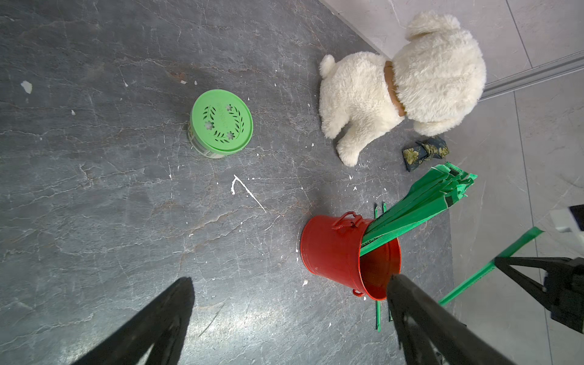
I need to know which of the white plush dog at (432, 81) and the green-lidded jar at (222, 122) is closer to the gripper fingertips.
the green-lidded jar
